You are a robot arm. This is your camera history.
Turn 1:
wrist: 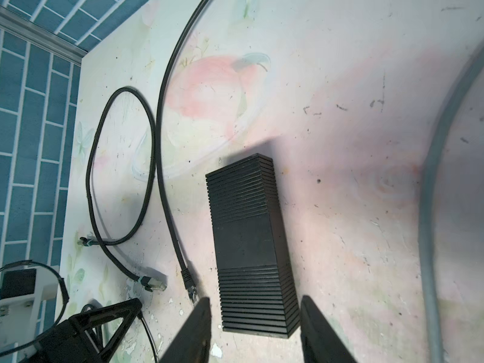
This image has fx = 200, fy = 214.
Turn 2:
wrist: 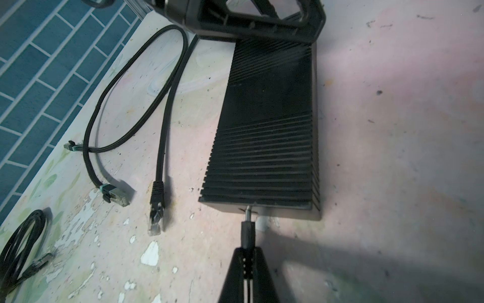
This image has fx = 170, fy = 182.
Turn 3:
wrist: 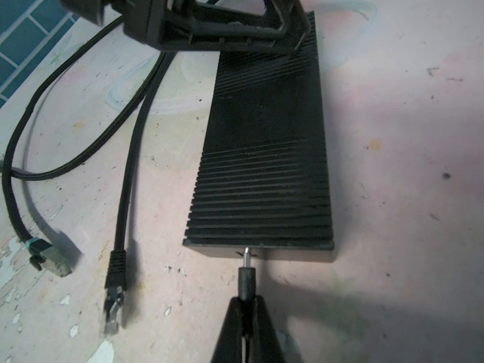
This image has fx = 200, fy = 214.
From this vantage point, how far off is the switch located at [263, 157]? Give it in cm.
10.6 cm
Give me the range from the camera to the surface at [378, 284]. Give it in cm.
8.5 cm
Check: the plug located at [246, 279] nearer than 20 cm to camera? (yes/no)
Yes
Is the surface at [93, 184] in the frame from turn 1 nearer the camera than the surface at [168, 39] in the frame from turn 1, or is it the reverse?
The surface at [168, 39] in the frame from turn 1
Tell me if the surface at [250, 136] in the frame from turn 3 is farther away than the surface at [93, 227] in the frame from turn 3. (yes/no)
No
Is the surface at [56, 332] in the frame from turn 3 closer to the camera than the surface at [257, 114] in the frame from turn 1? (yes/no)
Yes
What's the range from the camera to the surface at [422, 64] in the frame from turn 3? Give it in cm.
12.3 cm
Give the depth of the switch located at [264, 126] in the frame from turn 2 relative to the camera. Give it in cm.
10.9 cm
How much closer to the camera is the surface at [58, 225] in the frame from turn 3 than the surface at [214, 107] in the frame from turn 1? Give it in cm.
7.9 cm
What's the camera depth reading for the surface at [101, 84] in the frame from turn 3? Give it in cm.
26.9 cm
